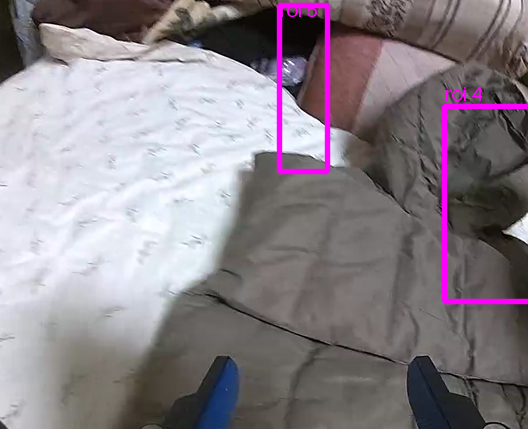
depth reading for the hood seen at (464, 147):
19 in
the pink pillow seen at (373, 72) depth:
21 in
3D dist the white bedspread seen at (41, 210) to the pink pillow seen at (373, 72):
20 in
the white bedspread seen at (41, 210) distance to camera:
13 in
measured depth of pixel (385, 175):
16 in
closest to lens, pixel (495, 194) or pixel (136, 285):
pixel (136, 285)
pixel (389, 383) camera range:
9 in
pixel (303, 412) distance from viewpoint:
8 in
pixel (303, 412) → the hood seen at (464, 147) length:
19 in
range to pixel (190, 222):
14 in
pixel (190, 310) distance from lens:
10 in
